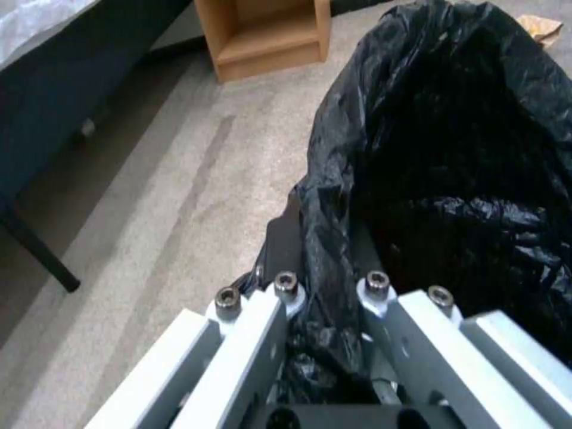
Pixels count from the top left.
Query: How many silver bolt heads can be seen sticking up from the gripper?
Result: Four
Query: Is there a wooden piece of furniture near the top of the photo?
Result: Yes, a light brown wooden piece with an open front stands near the top.
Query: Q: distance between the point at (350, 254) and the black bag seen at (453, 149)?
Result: 4.5 in
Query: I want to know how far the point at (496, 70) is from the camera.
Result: 6.0 in
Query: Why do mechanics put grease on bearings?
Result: Grease reduces friction and wear so the parts turn smoothly and last longer.
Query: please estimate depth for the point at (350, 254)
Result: 4.1 in
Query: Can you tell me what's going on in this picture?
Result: A robot gripper is holding the edge of an open black plastic bag above a beige-grey floor, with a wooden piece of furniture and a dark table-like object in the background.
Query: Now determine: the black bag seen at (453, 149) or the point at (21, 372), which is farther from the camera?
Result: the point at (21, 372)
